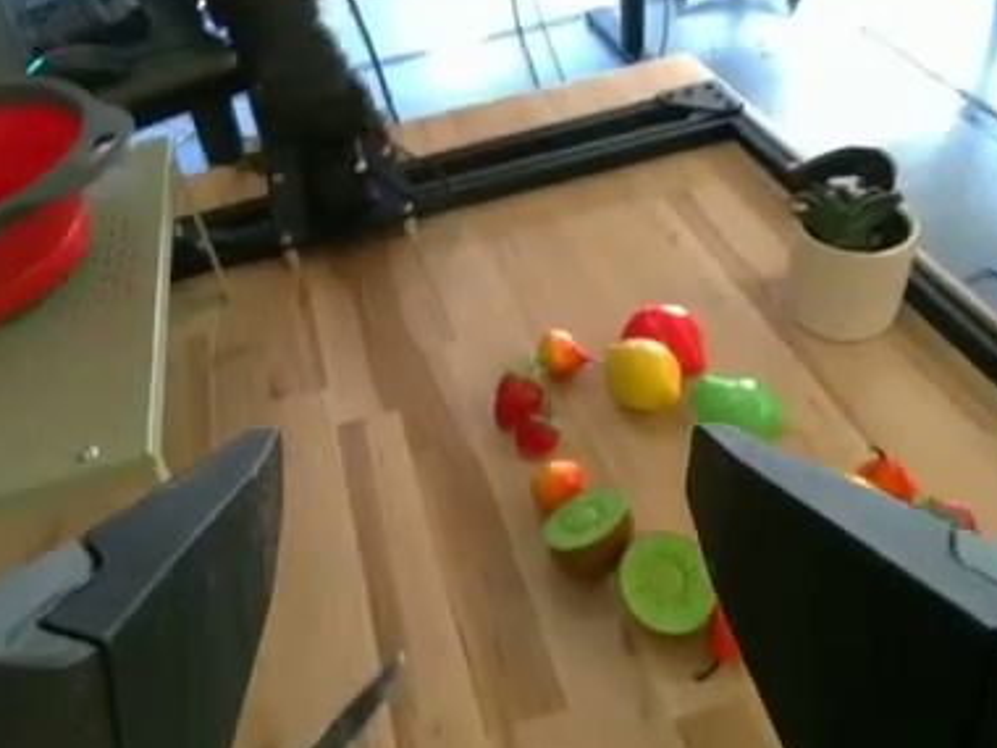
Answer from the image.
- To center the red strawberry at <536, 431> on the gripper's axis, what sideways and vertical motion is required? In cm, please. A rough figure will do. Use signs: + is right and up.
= 6, -20
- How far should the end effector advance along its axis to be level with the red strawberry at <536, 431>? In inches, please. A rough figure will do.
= 15
